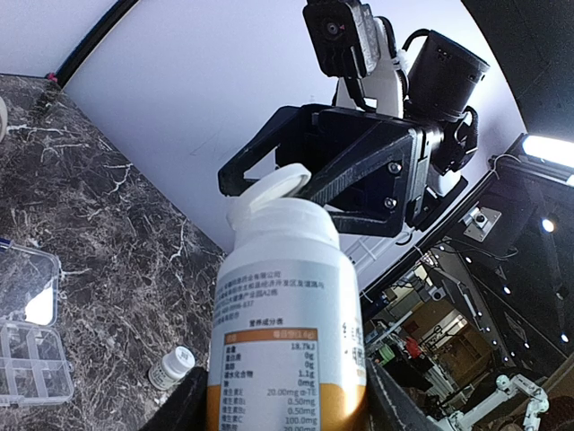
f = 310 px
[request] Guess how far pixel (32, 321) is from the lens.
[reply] 201mm.
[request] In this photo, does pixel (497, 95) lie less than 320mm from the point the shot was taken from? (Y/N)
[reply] N.
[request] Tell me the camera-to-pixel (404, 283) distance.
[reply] 841mm.
